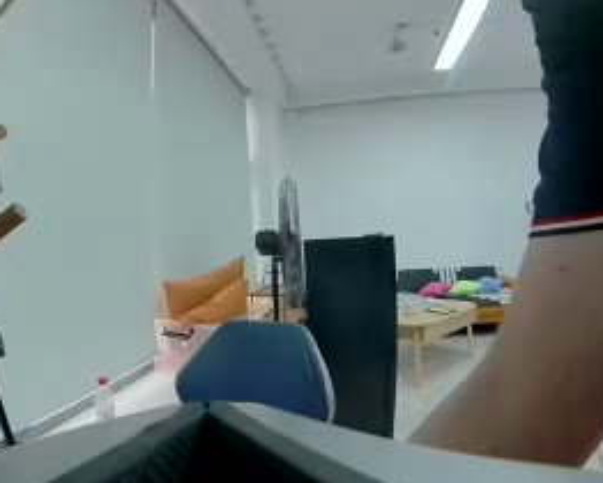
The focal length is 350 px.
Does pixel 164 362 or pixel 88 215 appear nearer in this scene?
pixel 88 215

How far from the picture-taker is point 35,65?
81.1 centimetres

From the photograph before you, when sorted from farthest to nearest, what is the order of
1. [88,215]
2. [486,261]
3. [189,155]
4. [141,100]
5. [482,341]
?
[486,261], [482,341], [189,155], [141,100], [88,215]

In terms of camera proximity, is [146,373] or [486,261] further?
[486,261]

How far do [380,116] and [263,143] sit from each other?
1321 mm

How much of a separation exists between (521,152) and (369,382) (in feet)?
9.73

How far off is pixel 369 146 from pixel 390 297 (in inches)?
92.90

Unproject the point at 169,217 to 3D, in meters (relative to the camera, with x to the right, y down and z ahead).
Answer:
(-0.632, -0.118, 1.583)

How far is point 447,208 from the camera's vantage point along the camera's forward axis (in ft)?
10.99

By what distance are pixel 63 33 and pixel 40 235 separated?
2.434ft

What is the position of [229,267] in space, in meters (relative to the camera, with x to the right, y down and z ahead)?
(-0.364, 0.137, 1.737)

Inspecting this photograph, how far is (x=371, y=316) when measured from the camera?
1.46 meters

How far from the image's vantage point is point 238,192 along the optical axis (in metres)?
2.43

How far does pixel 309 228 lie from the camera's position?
3.53 meters

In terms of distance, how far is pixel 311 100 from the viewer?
3.58 meters

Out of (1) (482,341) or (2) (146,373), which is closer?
(2) (146,373)

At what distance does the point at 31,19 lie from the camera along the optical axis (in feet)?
2.52

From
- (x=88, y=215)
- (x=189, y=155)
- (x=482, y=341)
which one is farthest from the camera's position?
(x=482, y=341)

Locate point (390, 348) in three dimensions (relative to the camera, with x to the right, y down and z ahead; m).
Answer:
(0.376, 0.439, 1.444)

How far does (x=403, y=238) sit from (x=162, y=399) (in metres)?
2.71

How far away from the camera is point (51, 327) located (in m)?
0.90

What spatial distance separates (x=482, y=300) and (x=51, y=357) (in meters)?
2.72

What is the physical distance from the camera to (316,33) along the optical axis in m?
2.71
